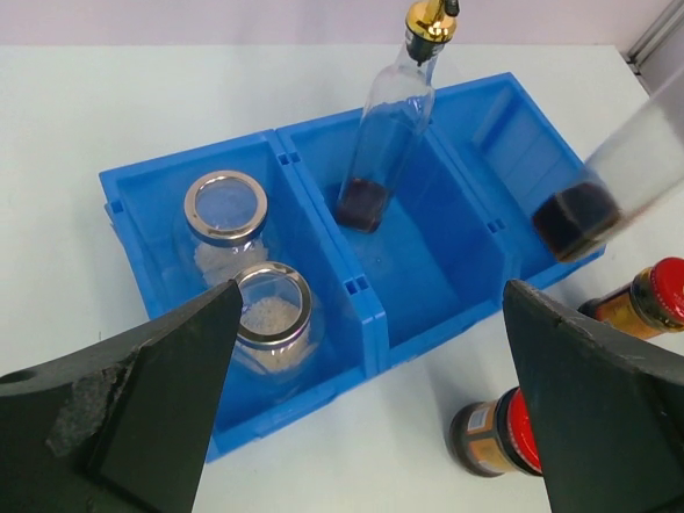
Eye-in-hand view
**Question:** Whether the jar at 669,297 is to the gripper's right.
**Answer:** Yes.

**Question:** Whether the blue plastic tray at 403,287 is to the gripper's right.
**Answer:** Yes.

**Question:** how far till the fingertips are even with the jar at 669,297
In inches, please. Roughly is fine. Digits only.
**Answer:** 5

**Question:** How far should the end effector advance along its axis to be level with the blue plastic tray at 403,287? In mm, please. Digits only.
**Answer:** 194

